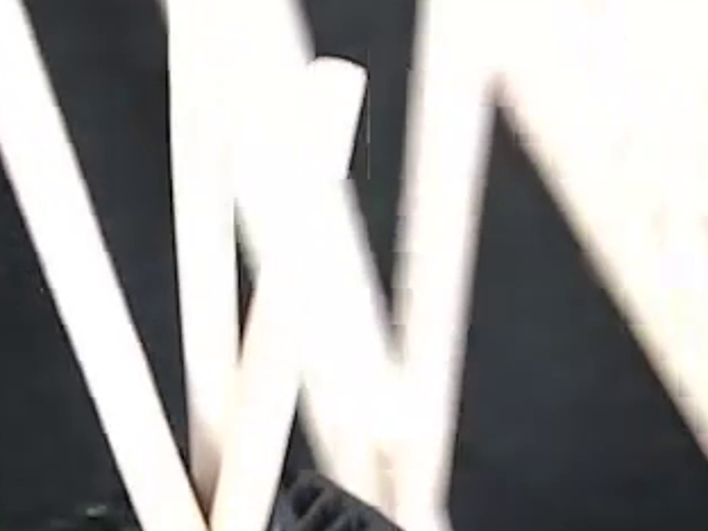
Any idea how far the spot at 300,37 is from the spot at 414,232? In cm, please. Roughly is fine.
Answer: 3
Any idea how far the spot at 586,284 is from the spot at 371,73? In cm, please. Roughly is fine.
Answer: 4
Any idea how far the spot at 548,57 is from the spot at 638,434? In cm, please. Roughly is fine.
Answer: 5
Let me know the depth of the spot at 548,57. In cm, please. Roughly is fine.
Answer: 12
